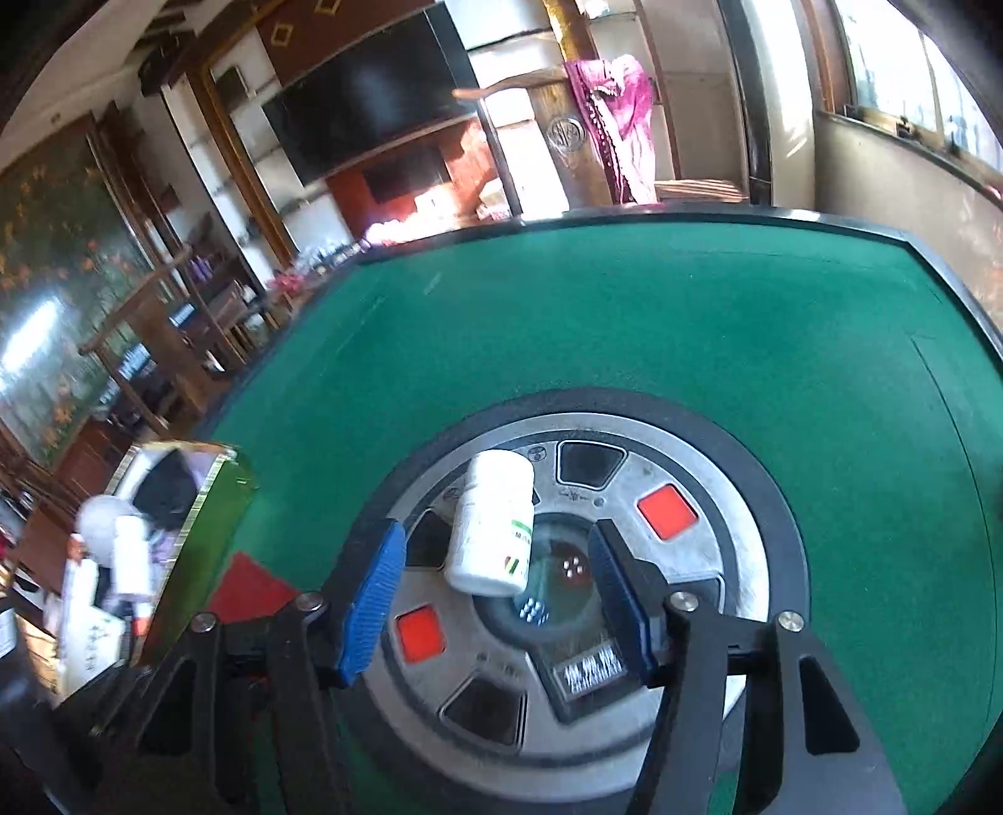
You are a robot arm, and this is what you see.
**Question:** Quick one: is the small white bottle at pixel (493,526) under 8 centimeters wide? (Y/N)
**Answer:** Y

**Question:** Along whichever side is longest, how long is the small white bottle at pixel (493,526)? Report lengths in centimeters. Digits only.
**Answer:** 6.2

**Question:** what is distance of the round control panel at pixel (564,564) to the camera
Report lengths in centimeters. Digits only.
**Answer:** 16.0

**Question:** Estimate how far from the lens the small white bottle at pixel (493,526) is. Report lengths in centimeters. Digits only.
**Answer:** 14.5

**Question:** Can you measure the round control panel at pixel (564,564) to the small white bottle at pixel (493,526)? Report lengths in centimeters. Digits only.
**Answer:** 4.1

